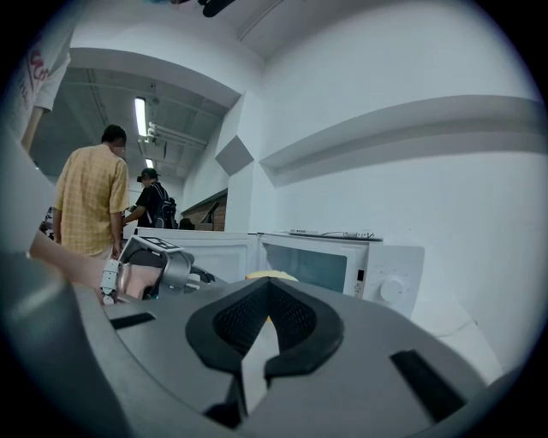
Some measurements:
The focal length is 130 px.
The distance between the lens and the spot at <272, 162> is 863 mm.
Between the spot at <214, 233> and the spot at <276, 195>, the one that comes first in depth is the spot at <214, 233>.
Looking through the camera, the spot at <313, 158> is about 718 mm away.
Of the spot at <355, 133> and the spot at <194, 146>, the shallower in depth is the spot at <355, 133>.
The z-distance from the camera to the spot at <162, 141> is 2494 mm.
The 3D distance between the spot at <194, 146> and the spot at <272, 162> comes to 2875 mm.
